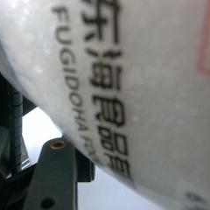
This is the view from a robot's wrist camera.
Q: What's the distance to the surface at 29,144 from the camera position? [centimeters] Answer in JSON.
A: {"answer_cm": 30.5}
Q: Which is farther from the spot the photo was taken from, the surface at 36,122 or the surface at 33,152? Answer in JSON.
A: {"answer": "surface at 36,122"}
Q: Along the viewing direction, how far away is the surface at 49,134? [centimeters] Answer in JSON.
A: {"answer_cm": 30.9}
